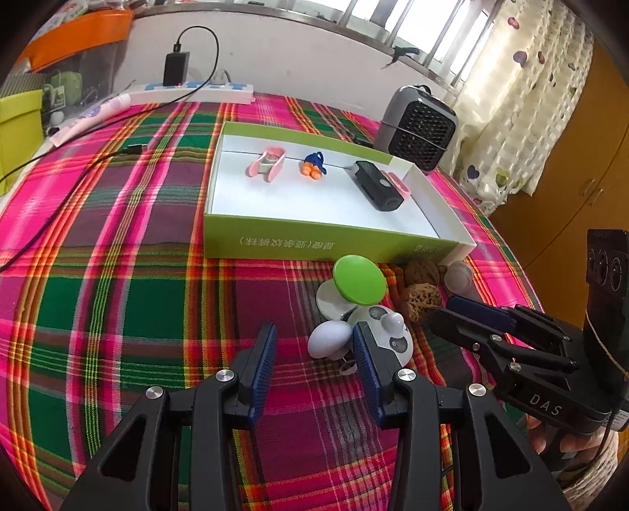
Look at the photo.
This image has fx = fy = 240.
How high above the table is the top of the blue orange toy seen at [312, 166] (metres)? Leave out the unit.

0.021

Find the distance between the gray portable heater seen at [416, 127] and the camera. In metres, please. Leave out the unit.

0.282

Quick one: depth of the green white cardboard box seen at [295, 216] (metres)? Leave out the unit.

0.191

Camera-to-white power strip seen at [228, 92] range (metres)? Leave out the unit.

0.313

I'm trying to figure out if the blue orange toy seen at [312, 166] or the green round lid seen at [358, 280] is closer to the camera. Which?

green round lid

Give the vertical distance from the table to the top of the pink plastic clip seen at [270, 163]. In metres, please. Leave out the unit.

0.020

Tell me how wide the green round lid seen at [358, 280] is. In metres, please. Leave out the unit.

0.033

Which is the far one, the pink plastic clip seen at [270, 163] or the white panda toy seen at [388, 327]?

pink plastic clip

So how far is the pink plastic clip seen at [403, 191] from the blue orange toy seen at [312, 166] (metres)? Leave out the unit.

0.107

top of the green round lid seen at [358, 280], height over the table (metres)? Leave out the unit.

0.029

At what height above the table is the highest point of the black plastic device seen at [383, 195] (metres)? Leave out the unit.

0.024

